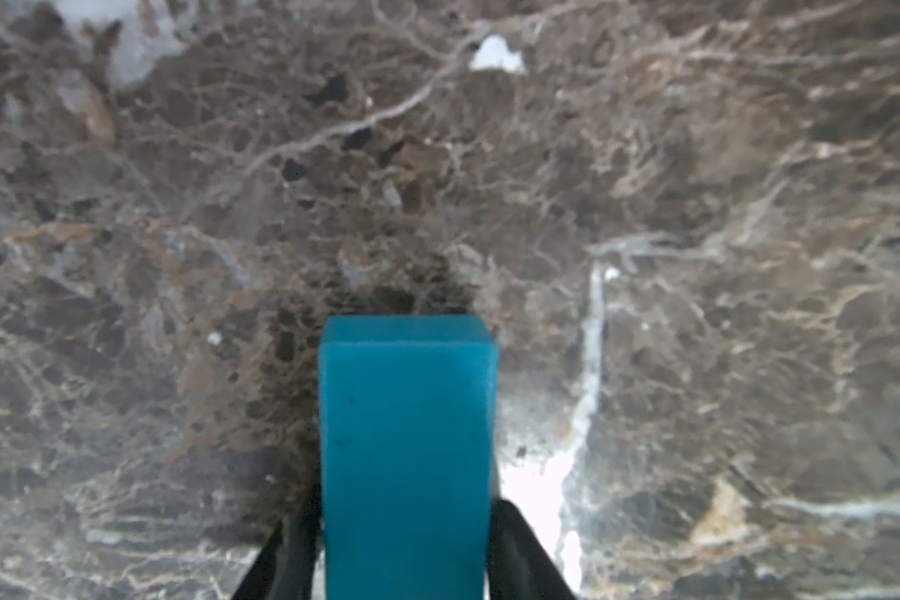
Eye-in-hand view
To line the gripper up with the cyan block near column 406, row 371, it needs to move 0.2 cm right.
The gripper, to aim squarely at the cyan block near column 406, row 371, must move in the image up.
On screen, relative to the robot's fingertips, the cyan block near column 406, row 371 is higher.
